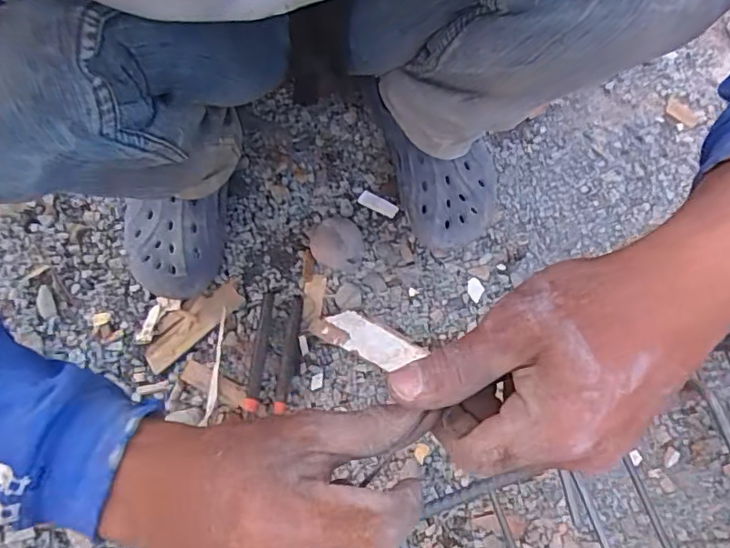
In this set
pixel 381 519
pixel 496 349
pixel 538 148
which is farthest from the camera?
pixel 538 148

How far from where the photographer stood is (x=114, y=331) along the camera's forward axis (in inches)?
25.12

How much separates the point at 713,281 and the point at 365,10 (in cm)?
32.0

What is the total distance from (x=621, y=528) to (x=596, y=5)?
20.32 inches

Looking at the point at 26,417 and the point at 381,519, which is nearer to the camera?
the point at 381,519

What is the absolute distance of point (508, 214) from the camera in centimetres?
66.4

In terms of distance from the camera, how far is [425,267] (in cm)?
64.8

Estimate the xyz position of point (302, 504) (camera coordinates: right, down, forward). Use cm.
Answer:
(-2.2, 8.2, 20.0)

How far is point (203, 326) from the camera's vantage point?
633 mm

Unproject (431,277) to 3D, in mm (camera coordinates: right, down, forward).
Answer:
(75, 5, 645)

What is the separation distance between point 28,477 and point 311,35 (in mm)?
388

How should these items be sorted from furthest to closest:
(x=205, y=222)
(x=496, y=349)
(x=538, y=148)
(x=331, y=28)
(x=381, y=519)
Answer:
(x=538, y=148), (x=205, y=222), (x=331, y=28), (x=496, y=349), (x=381, y=519)

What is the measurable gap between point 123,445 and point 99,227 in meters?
0.489

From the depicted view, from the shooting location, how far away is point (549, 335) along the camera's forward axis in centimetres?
21.5

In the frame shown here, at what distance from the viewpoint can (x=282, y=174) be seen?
66.1cm

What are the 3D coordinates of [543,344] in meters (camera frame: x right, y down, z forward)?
(0.068, 0.027, 0.217)

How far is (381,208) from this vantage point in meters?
0.669

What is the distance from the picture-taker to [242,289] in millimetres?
647

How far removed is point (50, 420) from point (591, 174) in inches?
24.25

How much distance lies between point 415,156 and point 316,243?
0.467 feet

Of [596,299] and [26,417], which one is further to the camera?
[26,417]

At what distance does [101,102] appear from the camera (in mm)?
276

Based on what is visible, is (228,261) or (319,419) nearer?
(319,419)
